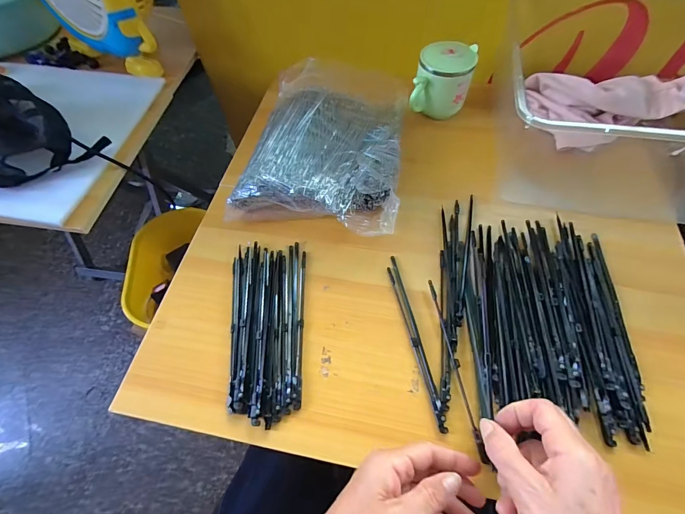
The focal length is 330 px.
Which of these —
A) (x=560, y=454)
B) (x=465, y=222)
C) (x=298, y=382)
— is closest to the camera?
(x=560, y=454)

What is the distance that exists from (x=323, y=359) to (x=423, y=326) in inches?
4.41

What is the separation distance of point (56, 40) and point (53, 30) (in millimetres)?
62

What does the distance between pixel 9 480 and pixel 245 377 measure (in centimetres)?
86.0

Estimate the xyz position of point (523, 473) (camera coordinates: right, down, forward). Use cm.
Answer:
(12.0, 14.3, 22.1)

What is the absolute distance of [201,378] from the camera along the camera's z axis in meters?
0.348

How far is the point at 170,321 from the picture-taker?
0.378 metres

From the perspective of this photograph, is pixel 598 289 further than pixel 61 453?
No

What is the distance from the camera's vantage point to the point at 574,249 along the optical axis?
0.387 meters

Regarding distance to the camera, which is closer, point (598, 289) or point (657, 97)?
point (598, 289)

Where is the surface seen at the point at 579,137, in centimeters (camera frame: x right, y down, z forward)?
(33.7, -17.1, 47.4)

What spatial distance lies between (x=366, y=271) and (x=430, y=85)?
0.967ft

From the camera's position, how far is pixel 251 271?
0.397 m

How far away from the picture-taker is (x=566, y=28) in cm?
48.3

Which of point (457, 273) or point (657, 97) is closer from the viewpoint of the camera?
point (457, 273)

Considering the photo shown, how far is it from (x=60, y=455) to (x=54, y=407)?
0.371ft

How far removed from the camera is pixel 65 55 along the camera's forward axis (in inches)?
24.82

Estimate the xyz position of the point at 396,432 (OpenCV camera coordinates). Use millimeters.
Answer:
(51, 166, 317)

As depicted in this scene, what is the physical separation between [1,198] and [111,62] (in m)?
0.314

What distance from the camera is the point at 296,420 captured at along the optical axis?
321mm

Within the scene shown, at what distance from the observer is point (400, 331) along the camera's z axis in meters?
0.356

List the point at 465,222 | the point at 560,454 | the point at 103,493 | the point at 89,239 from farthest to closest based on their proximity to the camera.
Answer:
1. the point at 89,239
2. the point at 103,493
3. the point at 465,222
4. the point at 560,454
